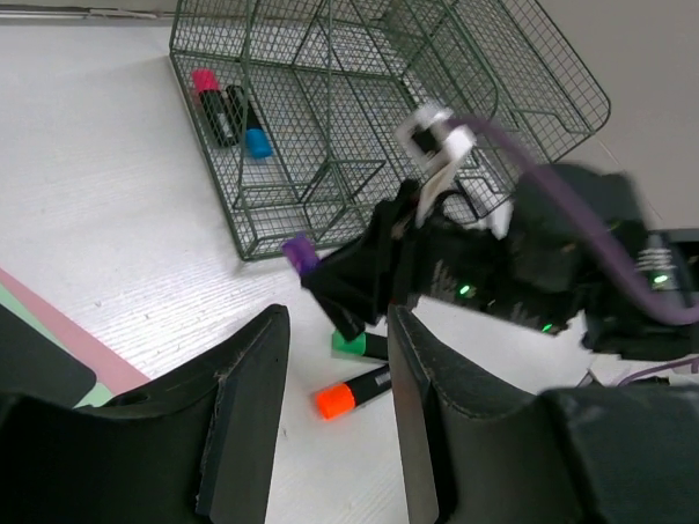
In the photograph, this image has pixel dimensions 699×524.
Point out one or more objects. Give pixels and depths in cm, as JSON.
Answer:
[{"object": "pink-capped highlighter", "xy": [210, 93], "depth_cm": 53.7}]

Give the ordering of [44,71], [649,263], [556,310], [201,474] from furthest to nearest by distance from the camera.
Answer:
[44,71] > [556,310] > [649,263] > [201,474]

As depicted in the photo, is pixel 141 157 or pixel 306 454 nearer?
pixel 306 454

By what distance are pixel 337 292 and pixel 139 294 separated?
0.186 meters

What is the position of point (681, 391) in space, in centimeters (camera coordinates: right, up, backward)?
(2.5, -1.0, -3.3)

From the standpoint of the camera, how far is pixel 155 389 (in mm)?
80

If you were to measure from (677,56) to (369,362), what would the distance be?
0.585 meters

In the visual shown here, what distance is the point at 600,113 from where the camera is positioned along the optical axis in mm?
695

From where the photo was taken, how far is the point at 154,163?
18.98 inches

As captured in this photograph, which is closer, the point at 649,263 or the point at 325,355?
the point at 649,263

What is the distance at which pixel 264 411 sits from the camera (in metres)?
0.108

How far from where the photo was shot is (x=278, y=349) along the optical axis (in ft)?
0.421

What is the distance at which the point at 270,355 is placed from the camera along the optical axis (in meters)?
0.116

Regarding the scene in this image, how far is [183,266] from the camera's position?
444 mm

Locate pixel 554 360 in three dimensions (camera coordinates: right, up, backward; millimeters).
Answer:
(295, -141, -642)

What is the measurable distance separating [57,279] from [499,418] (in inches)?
16.95

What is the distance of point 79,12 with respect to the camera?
20.75 inches

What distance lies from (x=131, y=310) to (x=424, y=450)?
0.386 metres
